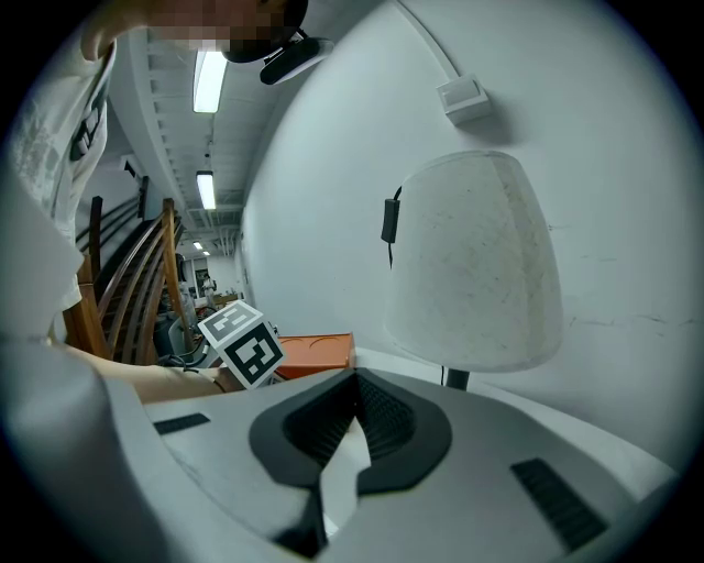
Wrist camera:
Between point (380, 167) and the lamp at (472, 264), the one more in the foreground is the lamp at (472, 264).
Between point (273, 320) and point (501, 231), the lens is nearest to point (501, 231).
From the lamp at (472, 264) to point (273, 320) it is 187.9 centimeters.
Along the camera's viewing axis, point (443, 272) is 11.5 centimeters out.
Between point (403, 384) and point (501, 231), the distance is 11.7 centimeters.
